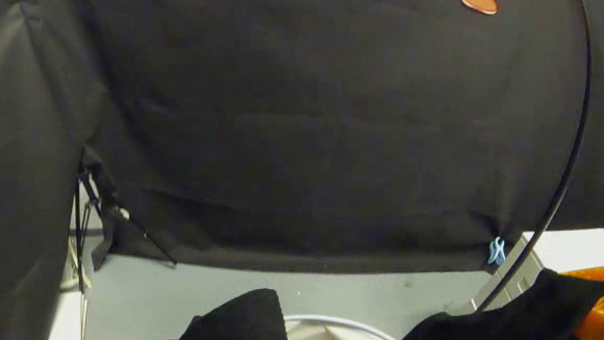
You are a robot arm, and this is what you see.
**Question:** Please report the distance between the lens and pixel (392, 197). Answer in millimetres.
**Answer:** Its depth is about 1026 mm.

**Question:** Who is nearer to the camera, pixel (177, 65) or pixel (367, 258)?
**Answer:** Closer: pixel (177, 65)

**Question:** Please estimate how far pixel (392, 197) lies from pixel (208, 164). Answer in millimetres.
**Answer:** About 574 mm, straight-line.

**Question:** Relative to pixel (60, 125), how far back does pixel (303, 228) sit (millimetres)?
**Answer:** 317 mm more distance.

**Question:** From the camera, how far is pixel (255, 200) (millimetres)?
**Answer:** 990 mm.

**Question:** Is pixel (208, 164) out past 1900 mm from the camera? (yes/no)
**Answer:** No.

